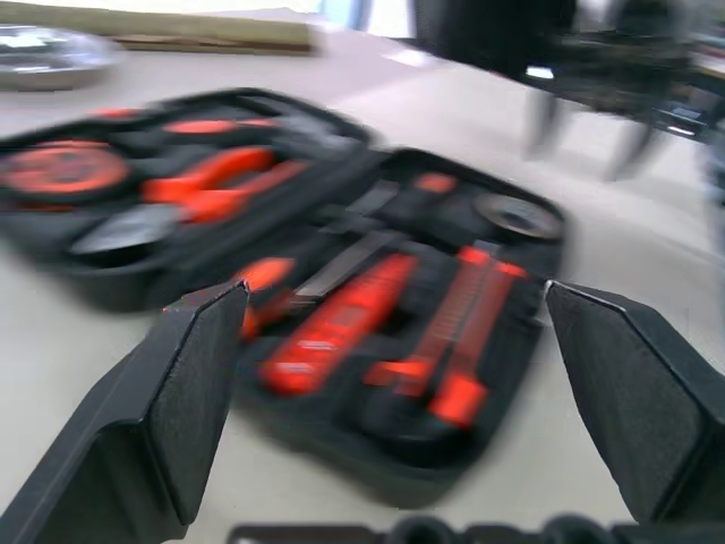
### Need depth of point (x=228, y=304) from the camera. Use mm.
Roughly 92 millimetres from the viewpoint.

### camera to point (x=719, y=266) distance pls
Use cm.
Maybe 33.9 centimetres.

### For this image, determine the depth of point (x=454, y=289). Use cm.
Roughly 22.0 centimetres.

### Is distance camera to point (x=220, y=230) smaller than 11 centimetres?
No

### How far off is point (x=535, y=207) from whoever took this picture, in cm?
I'd say 31.1 centimetres.

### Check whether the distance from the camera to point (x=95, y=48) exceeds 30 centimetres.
Yes

